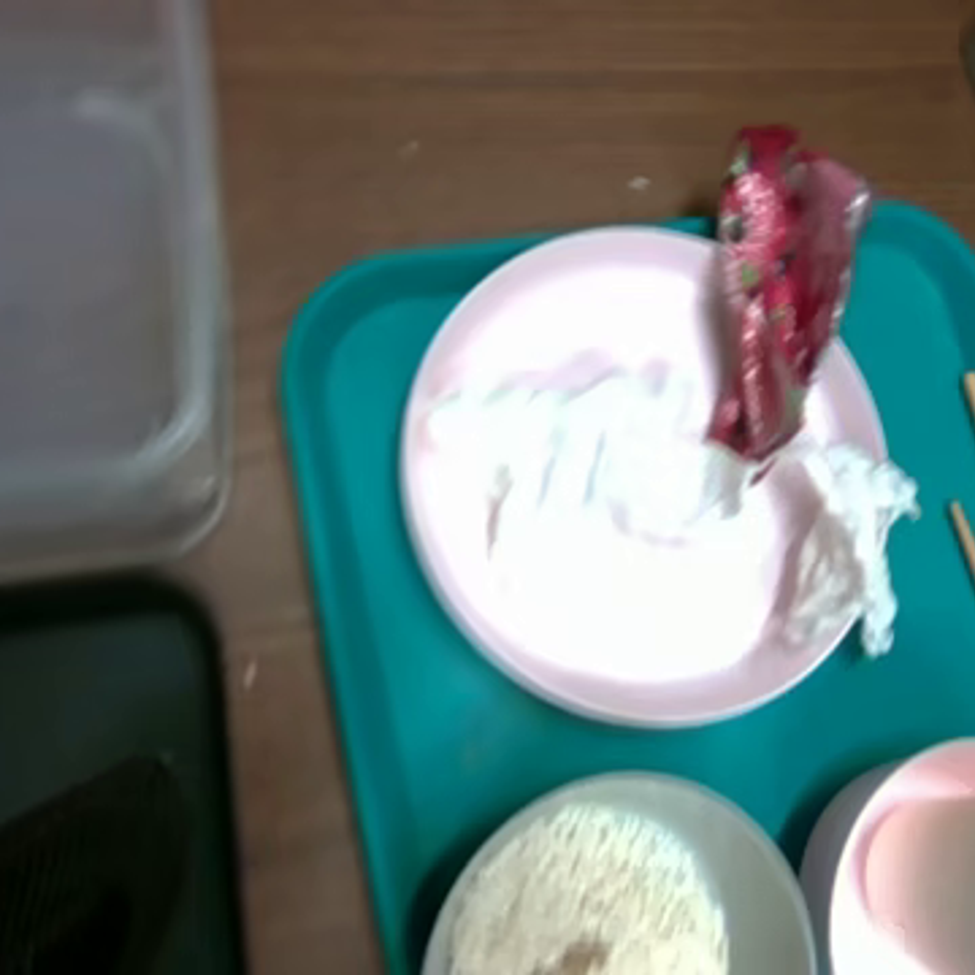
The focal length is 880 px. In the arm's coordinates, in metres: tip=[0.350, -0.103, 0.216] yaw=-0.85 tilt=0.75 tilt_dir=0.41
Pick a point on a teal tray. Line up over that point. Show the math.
Teal tray: at (459, 746)
Where the gripper would land: (436, 740)
Offset right in the picture ≈ 0.008 m
Offset up in the picture ≈ -0.002 m
Picture right, in the arm's axes = (cos(yaw), sin(yaw)) = (cos(-0.85), sin(-0.85)) = (0.660, -0.751)
Picture up, in the arm's axes = (-sin(yaw), cos(yaw)) = (0.751, 0.660)
Move = offset right * picture right + offset up * picture up = 0.008 * (0.660, -0.751) + (-0.002) * (0.751, 0.660) = (0.004, -0.007) m
Target = tip + move = (0.350, -0.103) + (0.004, -0.007) = (0.354, -0.110) m
Length of the move = sqrt(0.004^2 + (-0.007)^2) = 0.008 m
Lined up before the move (within 0.02 m)? 0.008 < 0.02, so yes
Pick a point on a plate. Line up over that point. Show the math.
Plate: at (640, 635)
Where the gripper would land: (436, 740)
Offset right in the picture ≈ 0.071 m
Offset up in the picture ≈ 0.037 m
Picture right, in the arm's axes = (cos(yaw), sin(yaw)) = (cos(-0.85), sin(-0.85)) = (0.660, -0.751)
Picture up, in the arm's axes = (-sin(yaw), cos(yaw)) = (0.751, 0.660)
Move = offset right * picture right + offset up * picture up = 0.071 * (0.660, -0.751) + 0.037 * (0.751, 0.660) = (0.075, -0.029) m
Target = tip + move = (0.350, -0.103) + (0.075, -0.029) = (0.425, -0.132) m
Length of the move = sqrt(0.075^2 + (-0.029)^2) = 0.080 m
Lined up before the move (within 0.02 m)? 0.080 >= 0.02, so no
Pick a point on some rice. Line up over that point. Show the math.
Rice: at (591, 897)
Where the gripper would land: (436, 740)
Offset right in the picture ≈ 0.052 m
Offset up in the picture ≈ -0.050 m
Picture right, in the arm's axes = (cos(yaw), sin(yaw)) = (cos(-0.85), sin(-0.85)) = (0.660, -0.751)
Picture up, in the arm's axes = (-sin(yaw), cos(yaw)) = (0.751, 0.660)
Move = offset right * picture right + offset up * picture up = 0.052 * (0.660, -0.751) + (-0.050) * (0.751, 0.660) = (-0.003, -0.072) m
Target = tip + move = (0.350, -0.103) + (-0.003, -0.072) = (0.347, -0.175) m
Length of the move = sqrt((-0.003)^2 + (-0.072)^2) = 0.072 m
Lined up before the move (within 0.02 m)? 0.072 >= 0.02, so no
